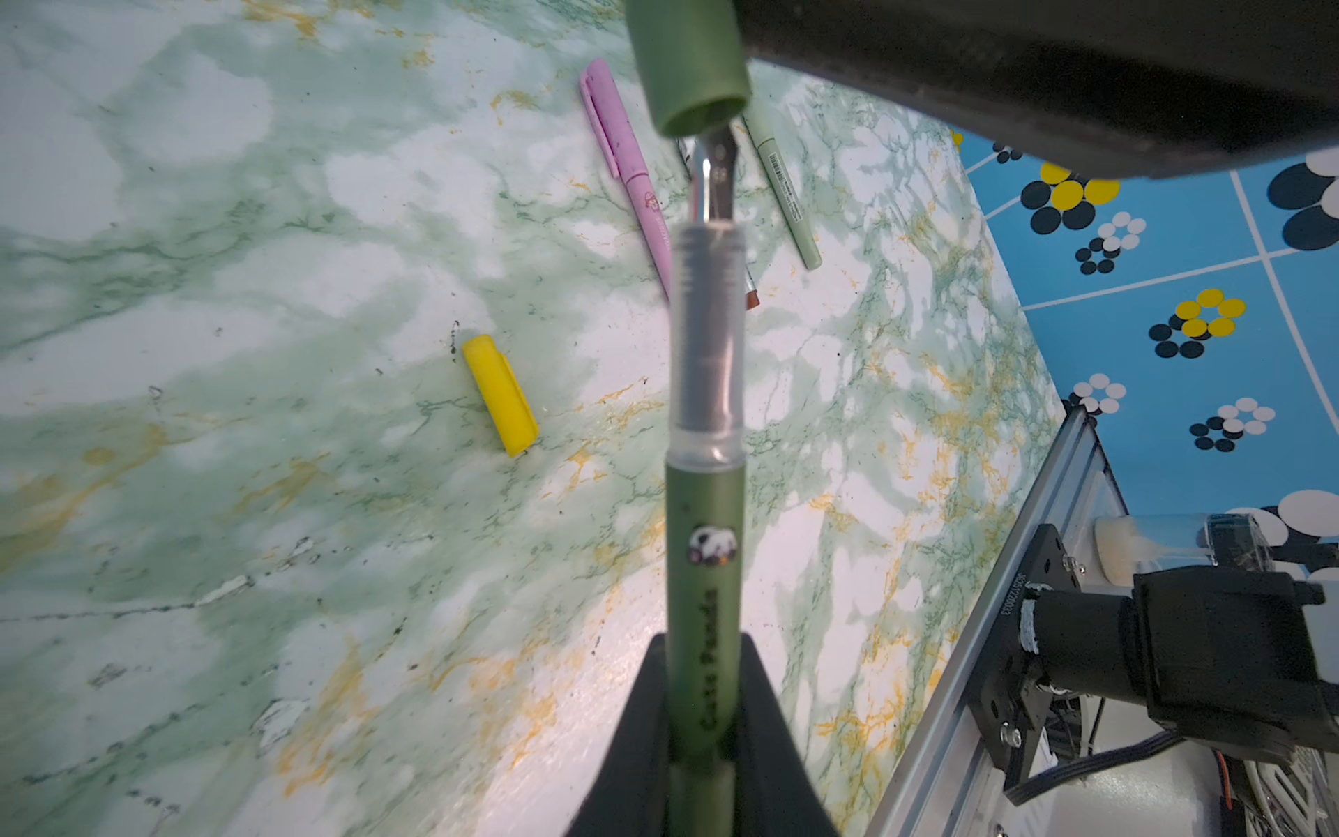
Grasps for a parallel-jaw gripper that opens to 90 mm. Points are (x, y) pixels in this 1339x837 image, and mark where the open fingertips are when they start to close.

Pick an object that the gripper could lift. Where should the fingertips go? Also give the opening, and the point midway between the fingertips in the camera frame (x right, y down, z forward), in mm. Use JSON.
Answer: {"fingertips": [[452, 418], [544, 382]], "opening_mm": 36, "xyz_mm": [-73, 4, 173]}

